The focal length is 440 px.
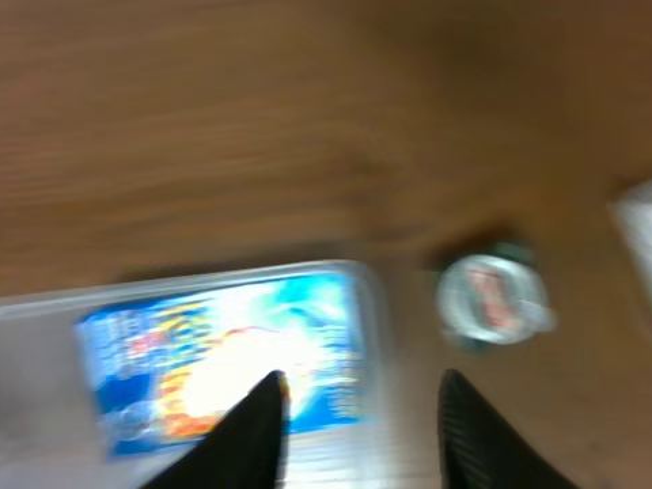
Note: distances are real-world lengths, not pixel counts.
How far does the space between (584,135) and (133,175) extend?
32.3 cm

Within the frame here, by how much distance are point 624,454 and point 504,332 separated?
140 millimetres

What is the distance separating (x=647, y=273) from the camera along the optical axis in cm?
29.5

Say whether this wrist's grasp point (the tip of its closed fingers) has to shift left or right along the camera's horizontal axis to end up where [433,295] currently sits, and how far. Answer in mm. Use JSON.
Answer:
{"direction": "right", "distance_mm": 70}

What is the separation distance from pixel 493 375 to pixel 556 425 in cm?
6.0

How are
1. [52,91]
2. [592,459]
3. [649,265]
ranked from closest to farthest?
[649,265] → [592,459] → [52,91]

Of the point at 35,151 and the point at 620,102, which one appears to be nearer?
the point at 620,102

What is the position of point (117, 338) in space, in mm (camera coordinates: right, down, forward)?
(-137, 63, 303)

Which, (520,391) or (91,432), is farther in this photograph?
(91,432)

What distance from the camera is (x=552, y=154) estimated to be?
0.299m

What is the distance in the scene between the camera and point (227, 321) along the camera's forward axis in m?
0.300

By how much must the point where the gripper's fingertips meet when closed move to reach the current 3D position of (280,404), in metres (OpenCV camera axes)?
(-0.016, -0.004, -0.009)

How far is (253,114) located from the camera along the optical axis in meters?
0.317

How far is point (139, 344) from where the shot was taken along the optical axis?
0.302 metres

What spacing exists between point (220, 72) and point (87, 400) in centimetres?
25.8

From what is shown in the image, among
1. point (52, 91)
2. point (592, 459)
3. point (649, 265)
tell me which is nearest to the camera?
point (649, 265)

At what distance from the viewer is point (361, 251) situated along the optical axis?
12.41 inches

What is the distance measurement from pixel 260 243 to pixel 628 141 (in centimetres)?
27.2

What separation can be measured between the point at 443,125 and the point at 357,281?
12.6cm

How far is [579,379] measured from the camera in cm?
30.4

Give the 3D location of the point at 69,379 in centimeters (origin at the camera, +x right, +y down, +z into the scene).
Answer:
(-18.8, 10.0, 34.0)

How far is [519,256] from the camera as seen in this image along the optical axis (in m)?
0.285

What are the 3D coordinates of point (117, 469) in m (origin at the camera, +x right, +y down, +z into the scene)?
(-0.154, 0.167, 0.340)

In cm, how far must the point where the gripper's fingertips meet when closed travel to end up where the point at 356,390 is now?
23.4

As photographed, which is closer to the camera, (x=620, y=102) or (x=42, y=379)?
(x=620, y=102)

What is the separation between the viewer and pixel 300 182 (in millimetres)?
317

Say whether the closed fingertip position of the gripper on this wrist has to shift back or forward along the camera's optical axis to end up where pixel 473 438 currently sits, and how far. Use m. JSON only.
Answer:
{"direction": "back", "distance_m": 0.029}
